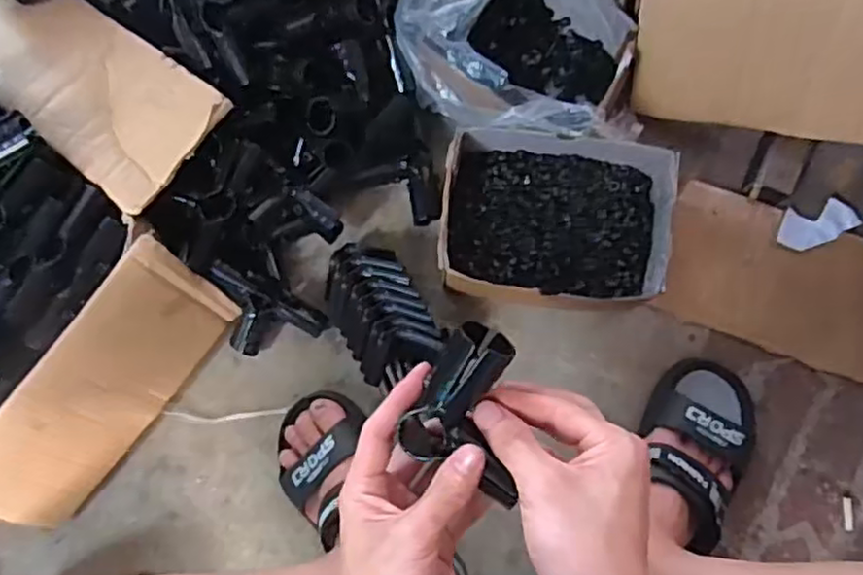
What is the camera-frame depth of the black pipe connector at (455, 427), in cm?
38.1
